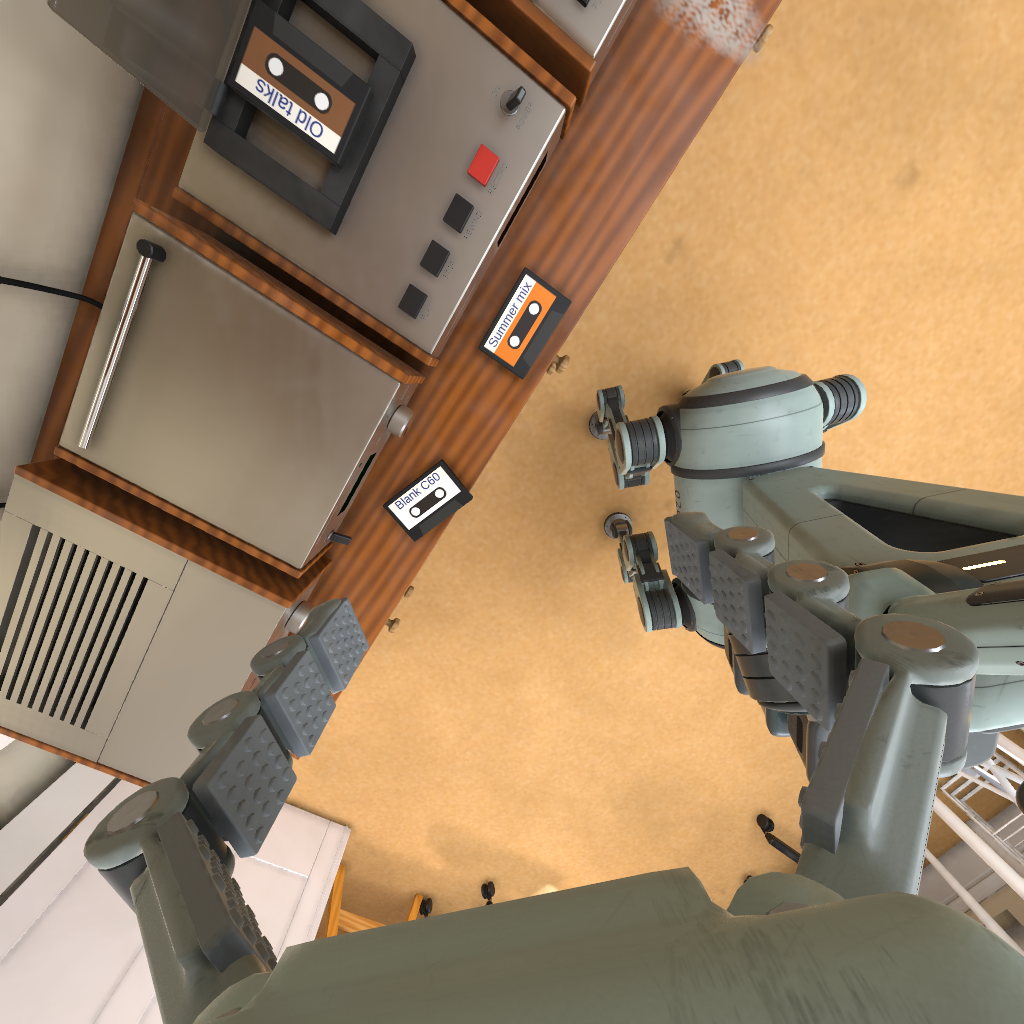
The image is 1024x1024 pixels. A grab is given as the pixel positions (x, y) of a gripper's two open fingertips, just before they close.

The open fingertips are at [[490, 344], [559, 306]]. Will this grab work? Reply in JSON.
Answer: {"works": false, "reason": "too_narrow"}

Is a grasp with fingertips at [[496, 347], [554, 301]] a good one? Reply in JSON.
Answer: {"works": false, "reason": "too_narrow"}

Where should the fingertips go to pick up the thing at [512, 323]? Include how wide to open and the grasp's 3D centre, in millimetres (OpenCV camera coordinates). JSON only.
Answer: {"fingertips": [[491, 302], [555, 348]], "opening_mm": 89, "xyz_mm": [14, -217, 467]}

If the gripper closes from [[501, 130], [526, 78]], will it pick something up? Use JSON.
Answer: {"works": true}

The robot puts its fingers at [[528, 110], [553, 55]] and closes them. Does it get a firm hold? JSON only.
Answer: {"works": false, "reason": "finger_hits_object"}

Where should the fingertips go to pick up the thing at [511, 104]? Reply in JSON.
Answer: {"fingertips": [[492, 72], [536, 136]]}

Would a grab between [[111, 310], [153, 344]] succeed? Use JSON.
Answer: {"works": true}

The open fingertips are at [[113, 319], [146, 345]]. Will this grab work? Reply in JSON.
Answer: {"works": true}

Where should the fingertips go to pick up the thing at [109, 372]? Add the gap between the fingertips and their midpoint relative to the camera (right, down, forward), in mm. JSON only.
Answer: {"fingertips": [[105, 343], [139, 362]], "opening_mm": 31, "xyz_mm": [-364, -149, 375]}

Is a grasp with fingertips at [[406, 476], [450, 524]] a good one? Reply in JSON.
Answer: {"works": true}

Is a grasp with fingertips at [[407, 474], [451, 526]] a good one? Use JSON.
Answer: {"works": true}

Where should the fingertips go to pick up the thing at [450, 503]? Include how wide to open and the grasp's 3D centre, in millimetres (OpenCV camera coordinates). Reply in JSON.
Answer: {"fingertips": [[405, 475], [449, 526]], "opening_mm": 88, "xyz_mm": [-111, -14, 529]}

